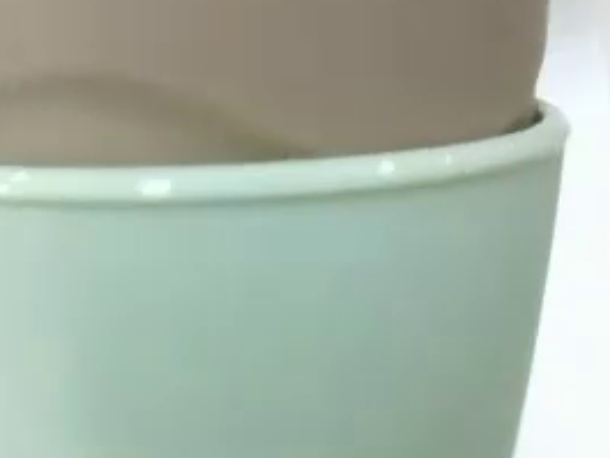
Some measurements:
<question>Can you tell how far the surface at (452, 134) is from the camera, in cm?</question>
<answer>6.5 cm</answer>
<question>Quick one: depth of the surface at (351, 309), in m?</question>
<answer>0.061 m</answer>
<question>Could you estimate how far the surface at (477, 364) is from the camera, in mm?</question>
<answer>72 mm</answer>
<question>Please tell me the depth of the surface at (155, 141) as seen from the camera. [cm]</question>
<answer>5.8 cm</answer>
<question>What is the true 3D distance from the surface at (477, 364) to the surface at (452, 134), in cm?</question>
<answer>2.1 cm</answer>
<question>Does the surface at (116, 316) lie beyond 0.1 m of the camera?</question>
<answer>No</answer>
